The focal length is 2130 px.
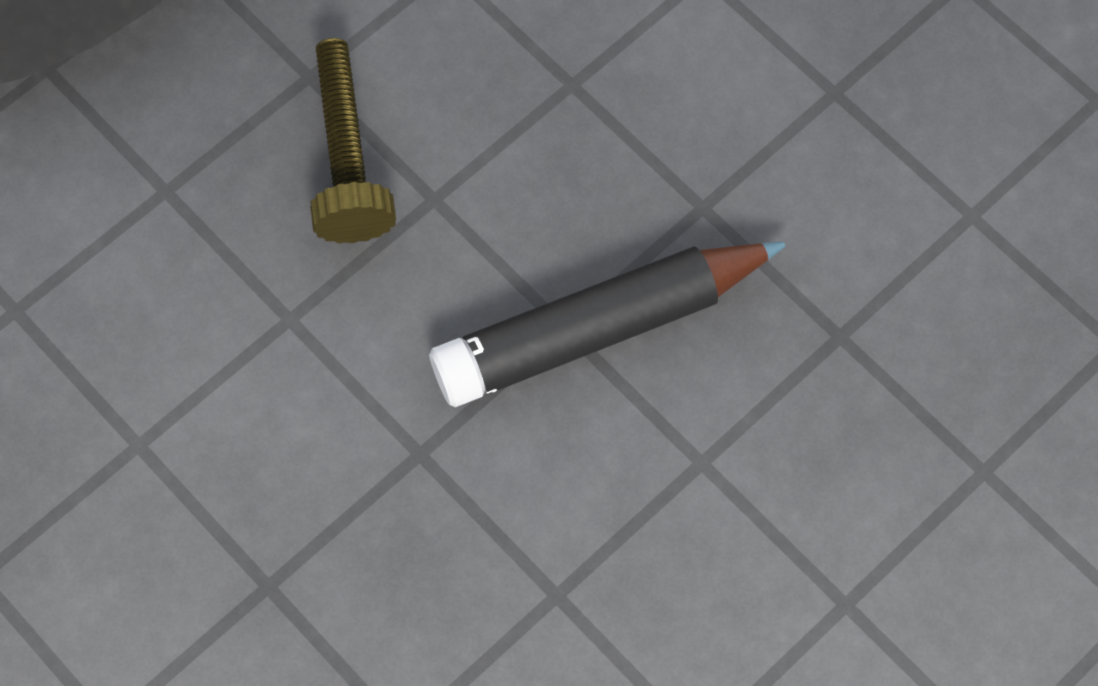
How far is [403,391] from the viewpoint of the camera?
1.588 feet

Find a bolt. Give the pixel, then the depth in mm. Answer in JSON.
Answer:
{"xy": [350, 192], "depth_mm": 482}

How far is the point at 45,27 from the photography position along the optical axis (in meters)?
0.501

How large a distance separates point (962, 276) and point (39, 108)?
0.222 m

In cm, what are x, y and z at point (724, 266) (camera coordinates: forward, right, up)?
(48.3, 4.0, 1.7)

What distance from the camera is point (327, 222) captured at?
0.485 m

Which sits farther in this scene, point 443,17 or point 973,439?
point 443,17

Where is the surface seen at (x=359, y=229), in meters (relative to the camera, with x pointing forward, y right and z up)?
(0.491, -0.044, 0.026)

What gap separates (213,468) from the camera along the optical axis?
47.7 centimetres

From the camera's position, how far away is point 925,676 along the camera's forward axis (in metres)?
0.461

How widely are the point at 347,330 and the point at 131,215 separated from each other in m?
0.059

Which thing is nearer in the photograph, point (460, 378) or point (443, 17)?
point (460, 378)

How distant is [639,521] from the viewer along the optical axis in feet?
1.552

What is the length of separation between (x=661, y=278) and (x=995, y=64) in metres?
0.105

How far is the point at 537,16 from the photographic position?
0.520m

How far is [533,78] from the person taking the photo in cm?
51.4
